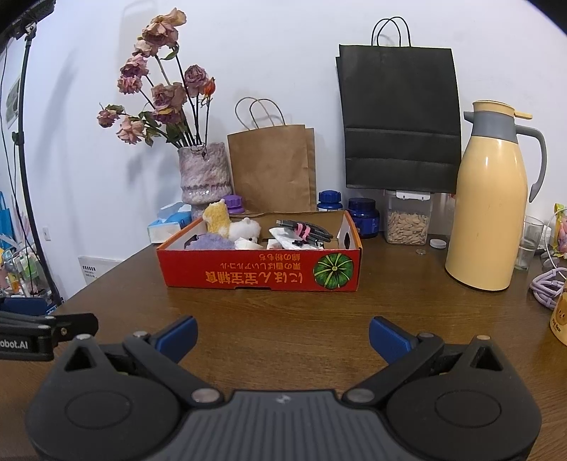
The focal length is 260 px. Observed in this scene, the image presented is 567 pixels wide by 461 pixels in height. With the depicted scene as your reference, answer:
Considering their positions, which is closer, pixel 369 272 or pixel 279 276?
pixel 279 276

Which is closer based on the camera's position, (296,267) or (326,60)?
(296,267)

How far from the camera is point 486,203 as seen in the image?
1.008 feet

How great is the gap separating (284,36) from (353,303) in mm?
649

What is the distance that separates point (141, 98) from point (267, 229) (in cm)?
62.9

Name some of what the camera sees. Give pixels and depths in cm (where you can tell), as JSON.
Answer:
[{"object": "yellow thermos", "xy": [489, 213], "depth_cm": 30.7}, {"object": "lilac cable", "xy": [548, 284]}, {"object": "wooden table", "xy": [284, 305], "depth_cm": 36.4}, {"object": "clear glass", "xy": [530, 245]}]

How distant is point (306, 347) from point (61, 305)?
0.46 metres

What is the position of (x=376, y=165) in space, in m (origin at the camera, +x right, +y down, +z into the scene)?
(0.186, -0.182, 0.485)

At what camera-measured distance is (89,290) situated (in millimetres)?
426

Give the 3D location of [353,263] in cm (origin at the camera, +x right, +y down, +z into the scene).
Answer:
(9.7, 1.0, 36.4)

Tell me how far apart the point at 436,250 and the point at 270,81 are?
56.9cm

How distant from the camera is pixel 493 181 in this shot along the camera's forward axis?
289 millimetres

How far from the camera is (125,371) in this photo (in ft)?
0.23

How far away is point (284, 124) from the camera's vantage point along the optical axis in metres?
0.59

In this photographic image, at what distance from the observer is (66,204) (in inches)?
36.77

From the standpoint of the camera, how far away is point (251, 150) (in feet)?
1.93

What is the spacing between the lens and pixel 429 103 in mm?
402

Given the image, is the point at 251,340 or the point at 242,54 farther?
the point at 242,54
